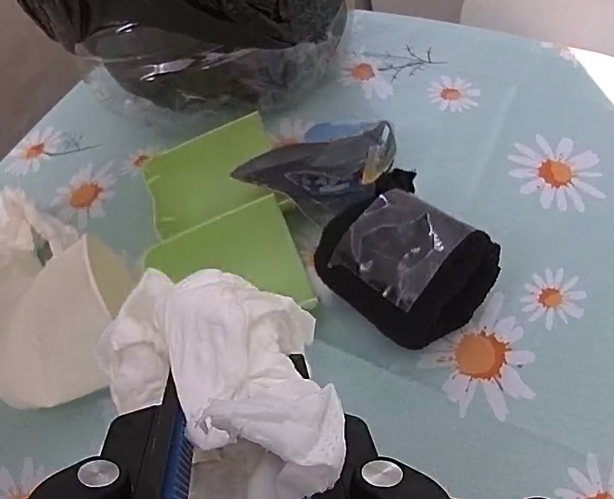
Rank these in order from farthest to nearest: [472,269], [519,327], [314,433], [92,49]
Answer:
[92,49] > [519,327] > [472,269] > [314,433]

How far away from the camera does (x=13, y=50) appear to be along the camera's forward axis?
1.994 feet

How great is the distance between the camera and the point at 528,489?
214 mm

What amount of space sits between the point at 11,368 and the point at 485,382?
24.6 centimetres

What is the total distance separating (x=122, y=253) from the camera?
0.34m

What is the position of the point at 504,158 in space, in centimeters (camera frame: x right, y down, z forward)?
(13.0, -5.8, 32.9)

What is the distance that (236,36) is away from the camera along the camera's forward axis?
0.984 feet

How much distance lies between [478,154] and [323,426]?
287 mm

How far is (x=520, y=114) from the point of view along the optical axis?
13.79 inches

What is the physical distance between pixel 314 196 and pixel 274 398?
21.9 cm

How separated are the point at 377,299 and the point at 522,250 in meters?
0.10

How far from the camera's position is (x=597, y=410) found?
8.92 inches

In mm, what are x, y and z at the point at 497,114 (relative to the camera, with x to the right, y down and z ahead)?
(136, -93, 353)

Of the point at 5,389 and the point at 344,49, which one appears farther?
the point at 344,49

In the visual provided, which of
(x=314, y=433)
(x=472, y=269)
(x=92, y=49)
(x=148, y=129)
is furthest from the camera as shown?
(x=148, y=129)

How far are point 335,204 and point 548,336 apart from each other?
5.46 inches

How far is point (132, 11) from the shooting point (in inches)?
10.84

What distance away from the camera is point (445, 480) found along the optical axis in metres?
0.23

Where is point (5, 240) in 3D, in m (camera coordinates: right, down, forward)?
(-0.201, -0.006, 0.318)

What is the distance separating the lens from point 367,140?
0.31 m

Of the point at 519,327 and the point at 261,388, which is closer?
the point at 261,388

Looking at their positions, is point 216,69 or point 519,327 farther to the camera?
point 216,69

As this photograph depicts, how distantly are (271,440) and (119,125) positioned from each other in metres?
0.40
